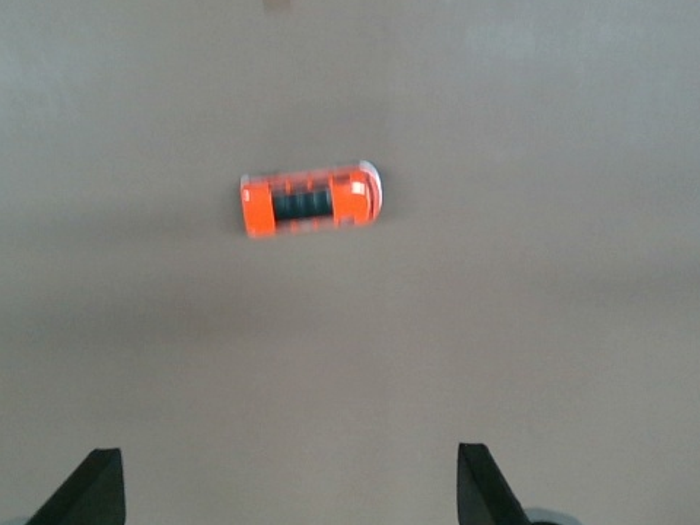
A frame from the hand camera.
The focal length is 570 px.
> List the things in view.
An orange toy vehicle, two black gripper fingers and a plain greyish surface.
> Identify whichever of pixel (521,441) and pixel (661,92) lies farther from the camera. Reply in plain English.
Pixel (521,441) is further away.
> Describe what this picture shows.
A small orange toy vehicle with a dark panel on top sits on a plain greyish surface, with two black gripper fingers at the bottom edge.
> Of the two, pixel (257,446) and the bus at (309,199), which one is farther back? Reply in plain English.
Probably pixel (257,446).
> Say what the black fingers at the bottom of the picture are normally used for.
Gripping and picking up objects.
